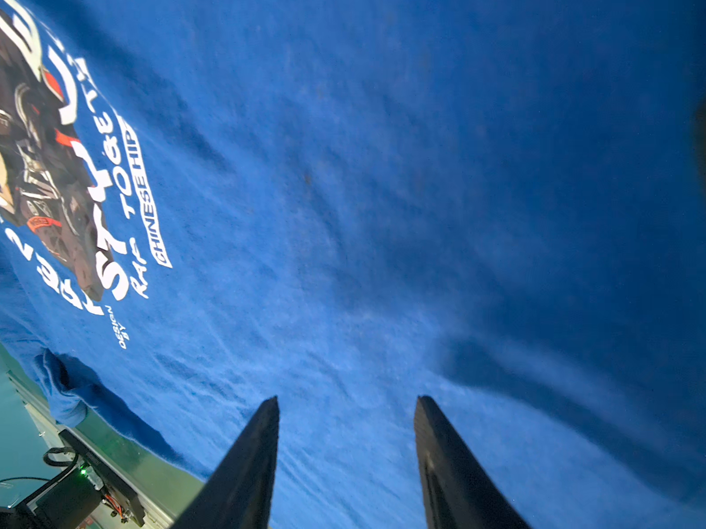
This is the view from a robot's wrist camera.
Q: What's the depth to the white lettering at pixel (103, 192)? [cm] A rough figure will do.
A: 15 centimetres
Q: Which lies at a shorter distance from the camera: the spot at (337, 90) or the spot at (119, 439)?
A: The spot at (337, 90)
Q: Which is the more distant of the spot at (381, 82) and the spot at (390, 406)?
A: The spot at (390, 406)
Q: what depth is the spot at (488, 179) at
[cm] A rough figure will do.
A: 8 centimetres
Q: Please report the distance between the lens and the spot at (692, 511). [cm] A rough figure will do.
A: 9 centimetres
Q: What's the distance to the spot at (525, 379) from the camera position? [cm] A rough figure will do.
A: 9 centimetres
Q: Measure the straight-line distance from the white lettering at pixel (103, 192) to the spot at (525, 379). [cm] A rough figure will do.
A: 21 centimetres
